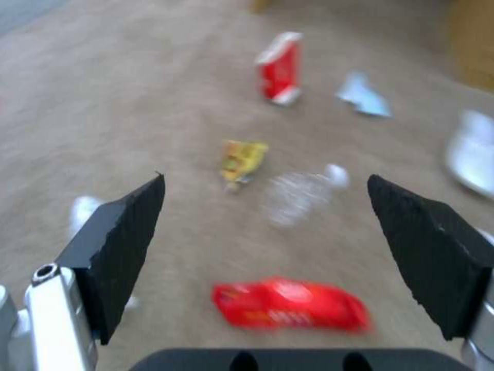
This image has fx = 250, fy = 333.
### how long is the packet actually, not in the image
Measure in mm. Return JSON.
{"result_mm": 211}

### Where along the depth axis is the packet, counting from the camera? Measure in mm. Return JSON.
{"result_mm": 330}

